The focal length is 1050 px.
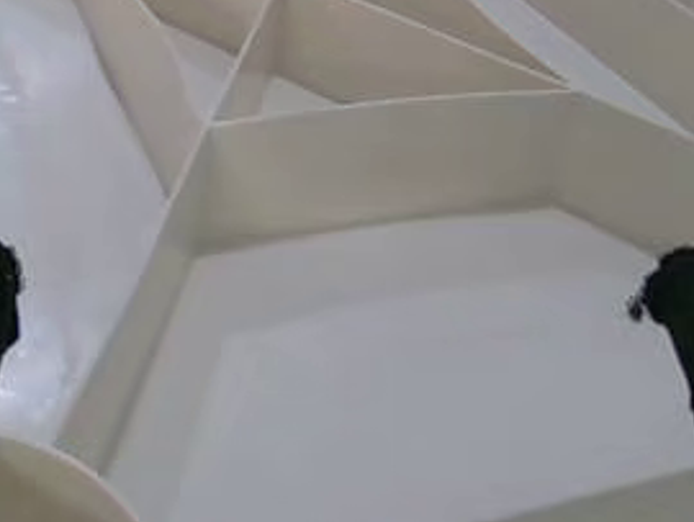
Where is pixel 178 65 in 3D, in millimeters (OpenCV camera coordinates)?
(-42, -49, 263)

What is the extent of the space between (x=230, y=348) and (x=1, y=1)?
0.550ft

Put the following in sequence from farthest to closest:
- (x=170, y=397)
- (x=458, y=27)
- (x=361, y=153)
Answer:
(x=458, y=27)
(x=361, y=153)
(x=170, y=397)

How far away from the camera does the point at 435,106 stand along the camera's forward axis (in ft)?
0.843

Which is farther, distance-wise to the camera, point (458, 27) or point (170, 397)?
point (458, 27)

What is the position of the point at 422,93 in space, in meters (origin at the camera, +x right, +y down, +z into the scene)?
(0.021, -0.047, 0.299)

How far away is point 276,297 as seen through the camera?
238 mm

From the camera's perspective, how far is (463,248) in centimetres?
26.4

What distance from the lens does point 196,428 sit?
0.202 m

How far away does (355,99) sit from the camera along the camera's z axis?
12.08 inches

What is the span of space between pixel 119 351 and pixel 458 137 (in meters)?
0.108

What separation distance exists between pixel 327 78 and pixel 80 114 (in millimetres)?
74

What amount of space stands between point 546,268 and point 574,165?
33mm

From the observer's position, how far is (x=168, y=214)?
22.1 centimetres

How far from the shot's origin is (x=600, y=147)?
0.275 metres

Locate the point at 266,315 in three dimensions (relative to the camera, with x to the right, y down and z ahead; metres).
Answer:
(-0.018, 0.012, 0.232)

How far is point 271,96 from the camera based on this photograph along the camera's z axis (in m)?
0.305

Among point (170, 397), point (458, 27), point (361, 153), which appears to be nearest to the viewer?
point (170, 397)

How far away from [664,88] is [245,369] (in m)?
0.181

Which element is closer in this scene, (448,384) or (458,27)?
(448,384)

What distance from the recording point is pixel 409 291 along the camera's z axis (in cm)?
24.8

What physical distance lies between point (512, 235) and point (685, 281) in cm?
17.0
